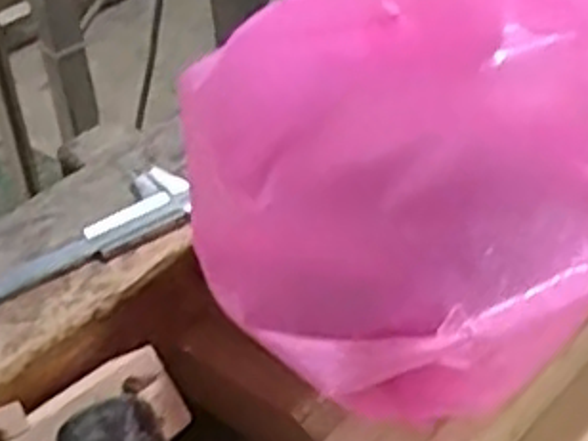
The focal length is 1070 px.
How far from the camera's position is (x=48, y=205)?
0.651m

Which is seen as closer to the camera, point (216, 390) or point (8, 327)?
point (8, 327)

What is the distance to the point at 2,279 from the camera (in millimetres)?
583

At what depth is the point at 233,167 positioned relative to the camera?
492mm

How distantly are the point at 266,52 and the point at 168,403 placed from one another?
188 millimetres

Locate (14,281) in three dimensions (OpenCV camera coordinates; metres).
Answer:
(-0.152, 0.033, 0.583)

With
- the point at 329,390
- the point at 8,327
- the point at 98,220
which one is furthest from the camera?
the point at 98,220

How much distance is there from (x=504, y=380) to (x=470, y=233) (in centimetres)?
7.1

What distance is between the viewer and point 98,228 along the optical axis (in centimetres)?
61.0

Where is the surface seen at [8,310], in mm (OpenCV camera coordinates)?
(-151, 47, 569)

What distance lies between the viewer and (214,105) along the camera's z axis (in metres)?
0.491

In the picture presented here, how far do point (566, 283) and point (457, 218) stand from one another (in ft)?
0.200

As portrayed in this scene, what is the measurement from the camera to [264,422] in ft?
2.158

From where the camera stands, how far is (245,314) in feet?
1.665

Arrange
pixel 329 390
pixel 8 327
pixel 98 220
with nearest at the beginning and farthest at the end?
pixel 329 390
pixel 8 327
pixel 98 220

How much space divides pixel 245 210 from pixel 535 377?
160mm

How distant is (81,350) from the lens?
1.872 feet

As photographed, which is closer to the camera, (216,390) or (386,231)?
(386,231)

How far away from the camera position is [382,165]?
1.657ft

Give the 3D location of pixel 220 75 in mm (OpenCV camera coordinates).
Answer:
(-34, -66, 488)

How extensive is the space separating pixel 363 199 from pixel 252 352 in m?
0.183

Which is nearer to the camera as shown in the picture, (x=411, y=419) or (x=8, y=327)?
(x=411, y=419)

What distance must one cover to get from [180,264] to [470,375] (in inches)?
7.82
